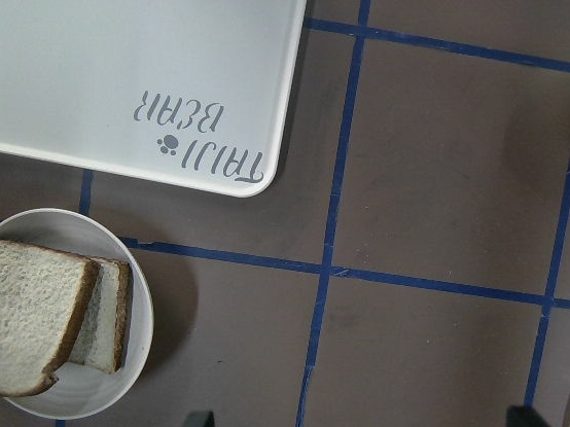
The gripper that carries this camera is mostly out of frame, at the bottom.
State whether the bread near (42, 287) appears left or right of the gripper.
left
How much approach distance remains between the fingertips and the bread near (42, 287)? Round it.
29cm
